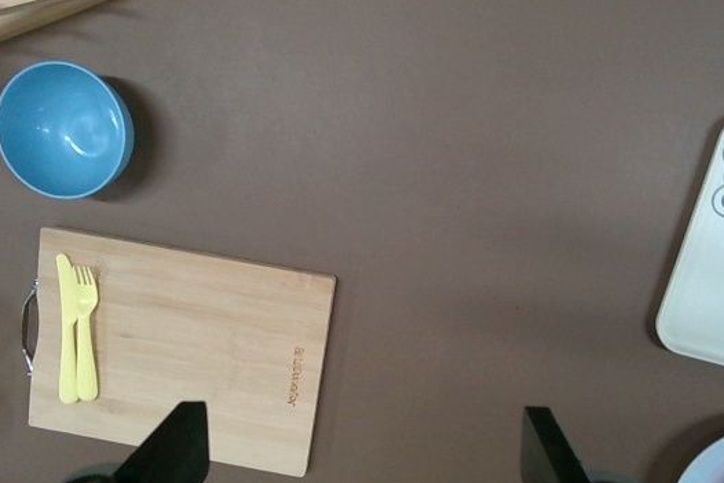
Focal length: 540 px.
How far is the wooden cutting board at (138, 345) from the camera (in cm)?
61.6
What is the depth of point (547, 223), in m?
0.57
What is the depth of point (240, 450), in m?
0.61
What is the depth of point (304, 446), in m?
0.61
